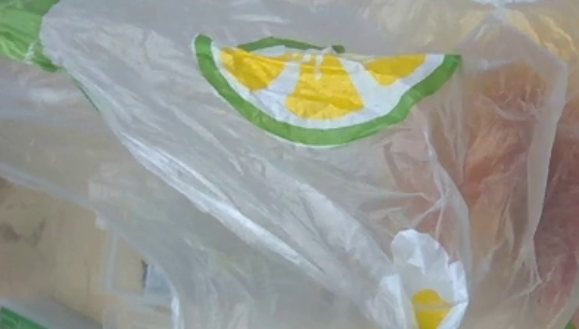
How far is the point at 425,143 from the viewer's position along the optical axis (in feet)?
0.437

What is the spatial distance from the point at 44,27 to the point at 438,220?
0.323 ft

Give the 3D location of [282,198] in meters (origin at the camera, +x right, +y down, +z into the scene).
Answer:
(-0.001, 0.007, 0.137)

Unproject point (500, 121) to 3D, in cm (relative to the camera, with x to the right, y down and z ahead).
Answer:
(5.0, -1.1, 14.8)

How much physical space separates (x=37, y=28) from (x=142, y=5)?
0.023 metres

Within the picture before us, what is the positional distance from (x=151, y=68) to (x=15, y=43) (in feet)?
0.112

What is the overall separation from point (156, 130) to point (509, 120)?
3.17 inches

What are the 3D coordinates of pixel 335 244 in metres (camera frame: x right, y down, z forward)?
(0.010, 0.016, 0.131)

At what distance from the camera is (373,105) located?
0.137m

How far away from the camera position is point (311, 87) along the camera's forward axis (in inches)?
5.58

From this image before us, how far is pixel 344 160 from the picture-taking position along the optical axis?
0.135 metres

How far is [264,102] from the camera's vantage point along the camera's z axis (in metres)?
0.143

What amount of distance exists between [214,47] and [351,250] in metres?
0.055

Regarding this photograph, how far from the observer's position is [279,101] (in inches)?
5.60

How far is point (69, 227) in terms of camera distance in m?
0.570

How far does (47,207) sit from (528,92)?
509mm

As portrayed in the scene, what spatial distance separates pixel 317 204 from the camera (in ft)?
0.440

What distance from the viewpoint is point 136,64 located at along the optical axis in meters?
0.154
